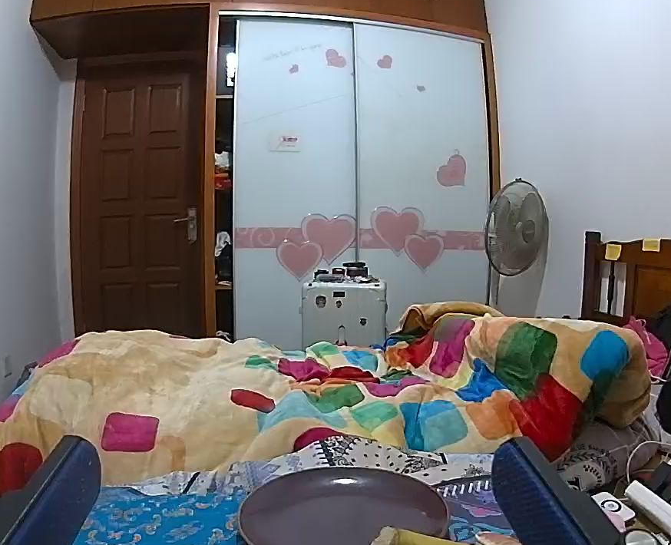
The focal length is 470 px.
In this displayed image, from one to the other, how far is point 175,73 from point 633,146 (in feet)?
8.310

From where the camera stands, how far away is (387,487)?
0.458m

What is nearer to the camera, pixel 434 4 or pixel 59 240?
pixel 434 4

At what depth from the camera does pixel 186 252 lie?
272.9 centimetres

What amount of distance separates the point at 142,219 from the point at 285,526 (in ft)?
8.541

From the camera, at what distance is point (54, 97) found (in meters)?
2.419

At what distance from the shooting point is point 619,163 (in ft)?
5.172

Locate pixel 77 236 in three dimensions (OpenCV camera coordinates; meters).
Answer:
(-1.569, -0.246, 2.587)

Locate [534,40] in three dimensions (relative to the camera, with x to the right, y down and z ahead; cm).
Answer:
(101.3, -117.1, 201.6)

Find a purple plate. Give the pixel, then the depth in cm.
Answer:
[342, 513], 41.7 cm

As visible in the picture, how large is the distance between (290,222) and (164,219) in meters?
0.900

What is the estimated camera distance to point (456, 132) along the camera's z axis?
242.9cm

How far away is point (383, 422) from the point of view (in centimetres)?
75.4

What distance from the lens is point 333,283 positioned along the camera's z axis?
6.590 feet

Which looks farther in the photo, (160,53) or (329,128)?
(160,53)

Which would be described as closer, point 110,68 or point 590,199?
point 590,199

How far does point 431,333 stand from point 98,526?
3.414ft

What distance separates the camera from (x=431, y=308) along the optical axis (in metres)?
1.350
